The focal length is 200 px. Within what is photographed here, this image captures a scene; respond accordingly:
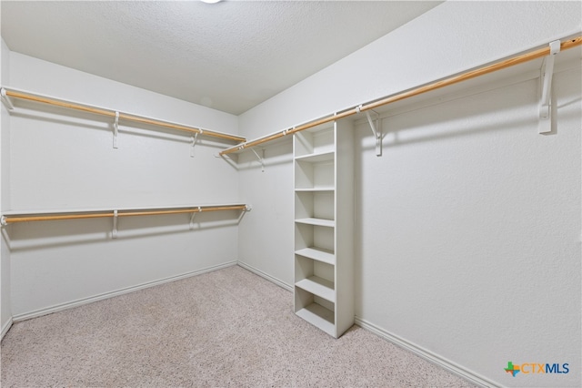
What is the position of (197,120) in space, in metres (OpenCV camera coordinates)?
(-1.33, -1.05, 2.93)

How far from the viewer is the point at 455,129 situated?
52.6 inches

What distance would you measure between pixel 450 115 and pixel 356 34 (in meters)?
0.96

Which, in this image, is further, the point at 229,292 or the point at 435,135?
the point at 229,292

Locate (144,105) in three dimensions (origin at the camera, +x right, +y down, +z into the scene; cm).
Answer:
(-179, -108, 249)

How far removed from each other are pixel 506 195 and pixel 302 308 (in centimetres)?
181

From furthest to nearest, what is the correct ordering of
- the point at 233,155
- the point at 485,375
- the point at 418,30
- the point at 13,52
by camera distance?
1. the point at 233,155
2. the point at 13,52
3. the point at 418,30
4. the point at 485,375

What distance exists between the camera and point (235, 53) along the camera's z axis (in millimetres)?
1851

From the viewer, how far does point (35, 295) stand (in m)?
1.90

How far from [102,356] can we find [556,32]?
3.35m

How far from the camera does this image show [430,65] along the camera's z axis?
1400 mm

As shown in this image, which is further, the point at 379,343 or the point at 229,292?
the point at 229,292

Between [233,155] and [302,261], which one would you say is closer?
[302,261]

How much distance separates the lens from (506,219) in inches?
45.8

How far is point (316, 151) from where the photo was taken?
2158 mm

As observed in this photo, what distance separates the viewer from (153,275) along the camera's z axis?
2541 mm

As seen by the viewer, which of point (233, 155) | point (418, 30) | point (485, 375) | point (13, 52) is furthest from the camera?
point (233, 155)

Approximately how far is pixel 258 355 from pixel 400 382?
933mm

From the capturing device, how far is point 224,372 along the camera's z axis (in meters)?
1.33

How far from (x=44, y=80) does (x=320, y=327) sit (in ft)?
11.2

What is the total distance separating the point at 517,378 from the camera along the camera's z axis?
3.71 ft

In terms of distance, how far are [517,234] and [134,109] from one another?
359cm

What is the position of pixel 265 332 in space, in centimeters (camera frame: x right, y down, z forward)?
(-21, 116, 171)
